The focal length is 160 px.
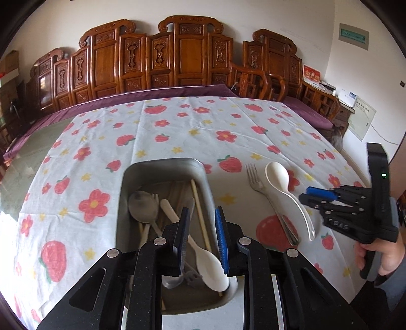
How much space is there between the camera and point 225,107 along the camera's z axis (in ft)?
1.78

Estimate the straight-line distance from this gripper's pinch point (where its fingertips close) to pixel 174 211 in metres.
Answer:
0.12

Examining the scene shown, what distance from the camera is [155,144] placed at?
13.87 inches

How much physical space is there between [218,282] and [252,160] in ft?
0.85

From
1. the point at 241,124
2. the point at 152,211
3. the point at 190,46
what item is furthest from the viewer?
the point at 190,46

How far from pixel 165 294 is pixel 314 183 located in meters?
0.37

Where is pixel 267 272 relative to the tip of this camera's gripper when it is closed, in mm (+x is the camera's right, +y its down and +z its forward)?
(28, 9, -77)

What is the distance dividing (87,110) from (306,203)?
121.2cm

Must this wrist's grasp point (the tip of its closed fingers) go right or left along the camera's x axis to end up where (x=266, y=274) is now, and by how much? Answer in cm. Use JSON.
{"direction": "right", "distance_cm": 2.7}

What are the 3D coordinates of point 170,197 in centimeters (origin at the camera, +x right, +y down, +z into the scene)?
(-5.3, 4.2, 25.3)

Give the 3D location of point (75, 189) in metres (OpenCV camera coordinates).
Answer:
(-0.264, 0.035, 0.241)

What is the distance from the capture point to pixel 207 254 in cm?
18.1

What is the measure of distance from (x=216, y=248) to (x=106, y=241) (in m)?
0.17

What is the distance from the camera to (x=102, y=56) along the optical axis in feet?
2.59

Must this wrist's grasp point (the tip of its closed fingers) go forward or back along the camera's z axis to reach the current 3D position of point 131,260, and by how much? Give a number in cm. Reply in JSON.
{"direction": "back", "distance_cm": 6.3}

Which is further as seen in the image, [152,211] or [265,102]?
[265,102]

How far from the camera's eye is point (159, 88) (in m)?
1.03

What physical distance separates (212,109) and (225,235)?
1.643 ft

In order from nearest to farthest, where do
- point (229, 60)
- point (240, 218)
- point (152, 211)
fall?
point (152, 211)
point (240, 218)
point (229, 60)

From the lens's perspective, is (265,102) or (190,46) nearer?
(265,102)

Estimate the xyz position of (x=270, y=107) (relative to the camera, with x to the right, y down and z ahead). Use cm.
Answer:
(30.5, -29.6, 61.4)

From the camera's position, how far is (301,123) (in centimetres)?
53.6

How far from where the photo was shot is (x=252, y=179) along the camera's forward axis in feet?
0.97

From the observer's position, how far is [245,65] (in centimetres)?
108.0

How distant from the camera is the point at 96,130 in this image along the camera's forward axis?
39.3cm

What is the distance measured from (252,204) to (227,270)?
204 mm

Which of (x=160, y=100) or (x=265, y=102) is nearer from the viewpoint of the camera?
(x=160, y=100)
